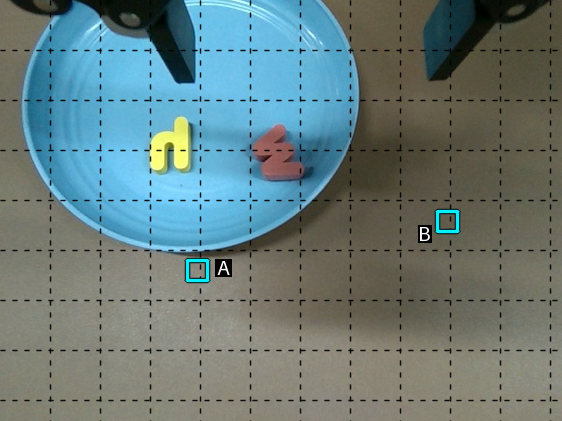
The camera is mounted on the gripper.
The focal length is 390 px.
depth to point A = 23 cm.
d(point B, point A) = 15 cm.
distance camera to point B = 24 cm.
